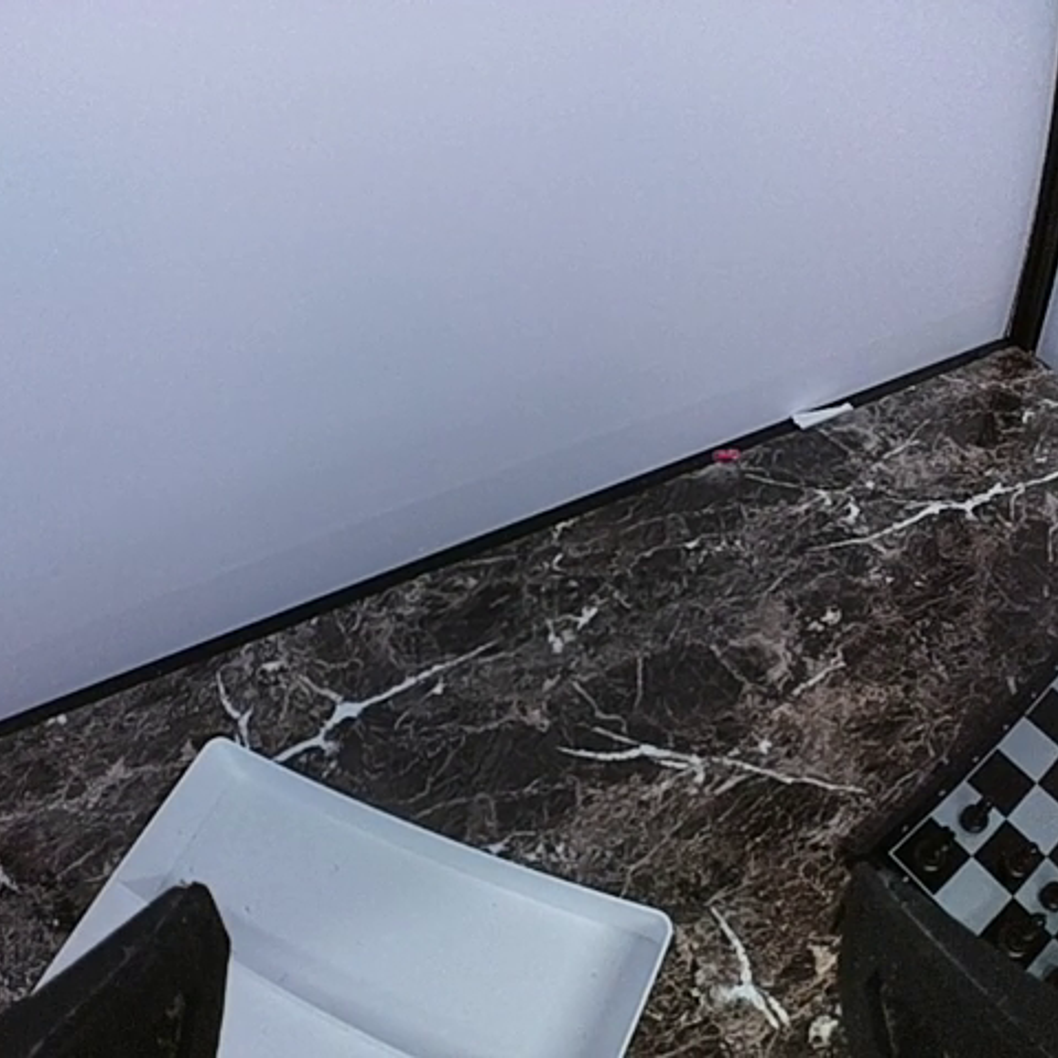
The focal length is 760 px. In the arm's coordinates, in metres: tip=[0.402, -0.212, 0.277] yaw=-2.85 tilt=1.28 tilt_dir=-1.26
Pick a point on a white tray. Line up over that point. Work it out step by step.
White tray: at (384, 937)
Spot straight below the gripper: below the picture
Error right in the picture ≈ -0.095 m
Error up in the picture ≈ 0.088 m
Picture right, in the arm's axes = (cos(yaw), sin(yaw)) = (cos(-2.85), sin(-2.85)) = (-0.958, -0.287)
Picture up, in the arm's axes = (-sin(yaw), cos(yaw)) = (0.287, -0.958)
Move = error right · picture right + error up · picture up = -0.095 · (-0.958, -0.287) + 0.088 · (0.287, -0.958) = (0.116, -0.057) m
New position = tip + move = (0.402, -0.212) + (0.116, -0.057) = (0.518, -0.269) m
Length of the move = √(0.116² + (-0.057)²) = 0.129 m
Lined up to begin with (within 0.02 m)? 0.129 ≥ 0.02, so no
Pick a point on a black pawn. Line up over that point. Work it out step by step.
Black pawn: at (977, 814)
Spot straight below the gripper: below the picture
Error right in the picture ≈ 0.210 m
Error up in the picture ≈ 0.111 m
Picture right, in the arm's axes = (cos(yaw), sin(yaw)) = (cos(-2.85), sin(-2.85)) = (-0.958, -0.287)
Picture up, in the arm's axes = (-sin(yaw), cos(yaw)) = (0.287, -0.958)
Move = error right · picture right + error up · picture up = 0.210 · (-0.958, -0.287) + 0.111 · (0.287, -0.958) = (-0.169, -0.167) m
New position = tip + move = (0.402, -0.212) + (-0.169, -0.167) = (0.233, -0.379) m
Length of the move = √((-0.169)² + (-0.167)²) = 0.238 m
Lined up to begin with (within 0.02 m)? 0.238 ≥ 0.02, so no
